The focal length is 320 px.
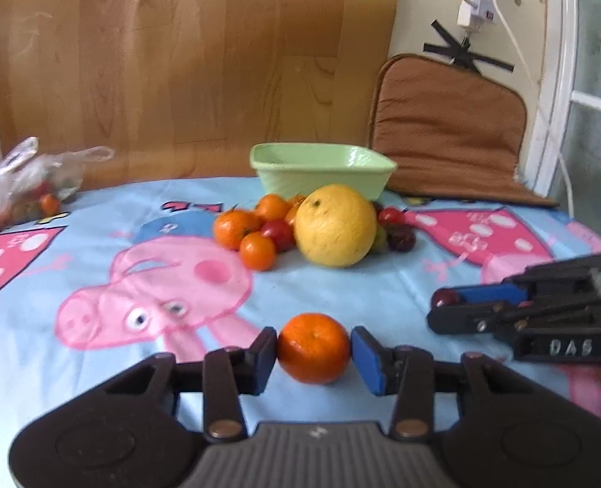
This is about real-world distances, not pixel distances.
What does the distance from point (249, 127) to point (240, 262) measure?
1.039ft

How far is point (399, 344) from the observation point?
18.2cm

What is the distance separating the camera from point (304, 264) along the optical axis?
255 millimetres

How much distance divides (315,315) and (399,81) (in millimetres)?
471

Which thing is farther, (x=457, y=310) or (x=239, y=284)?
(x=239, y=284)

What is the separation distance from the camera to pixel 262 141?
0.509 metres

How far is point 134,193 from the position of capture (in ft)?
1.304

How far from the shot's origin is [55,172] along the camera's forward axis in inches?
13.84

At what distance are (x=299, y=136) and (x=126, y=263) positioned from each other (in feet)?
1.196

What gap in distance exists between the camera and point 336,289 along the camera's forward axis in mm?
228

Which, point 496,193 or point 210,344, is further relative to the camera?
point 496,193

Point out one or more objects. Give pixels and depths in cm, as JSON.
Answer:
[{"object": "green bowl", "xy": [323, 171], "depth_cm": 32.6}, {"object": "table", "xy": [98, 351], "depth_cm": 16.1}, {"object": "dark cherry", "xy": [443, 298], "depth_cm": 18.0}, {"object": "small orange", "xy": [313, 347], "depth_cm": 13.6}]

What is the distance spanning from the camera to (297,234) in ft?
0.801

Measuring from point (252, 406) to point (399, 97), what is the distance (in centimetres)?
51.1

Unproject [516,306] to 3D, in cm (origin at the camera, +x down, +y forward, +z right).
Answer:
(3.1, 13.2, 11.0)

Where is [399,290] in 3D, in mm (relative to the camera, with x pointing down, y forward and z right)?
(35, 228, 75)

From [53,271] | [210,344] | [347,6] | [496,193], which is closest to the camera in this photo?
[210,344]

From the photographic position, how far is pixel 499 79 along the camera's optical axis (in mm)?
489
